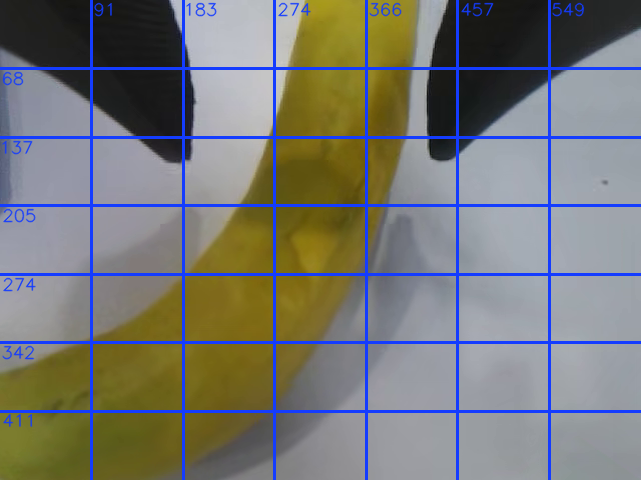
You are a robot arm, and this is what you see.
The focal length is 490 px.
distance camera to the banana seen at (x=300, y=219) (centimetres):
11
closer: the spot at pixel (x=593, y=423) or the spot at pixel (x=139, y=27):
spot at pixel (x=139, y=27)
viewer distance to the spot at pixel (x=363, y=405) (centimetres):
13
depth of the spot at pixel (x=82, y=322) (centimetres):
14
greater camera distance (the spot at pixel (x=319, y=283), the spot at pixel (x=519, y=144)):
spot at pixel (x=519, y=144)
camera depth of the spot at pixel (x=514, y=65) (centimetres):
8
